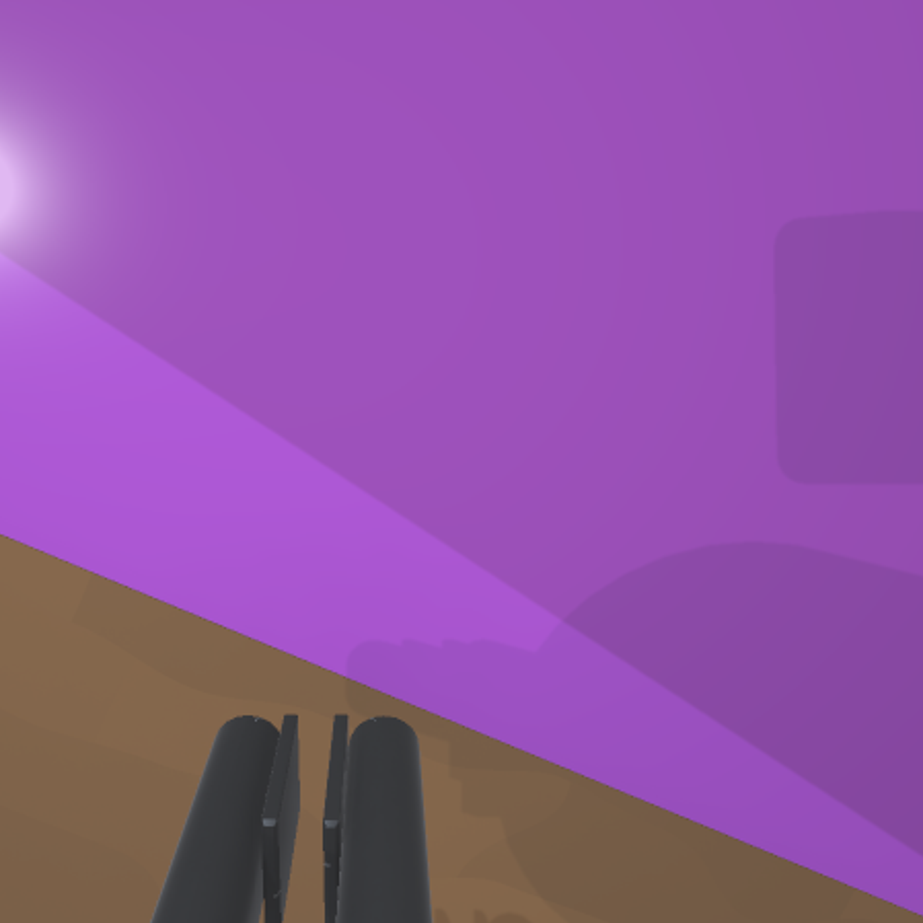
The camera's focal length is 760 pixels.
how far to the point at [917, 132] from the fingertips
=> 14.0 cm
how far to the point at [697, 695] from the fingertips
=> 7.7 cm
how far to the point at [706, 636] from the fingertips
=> 7.7 cm
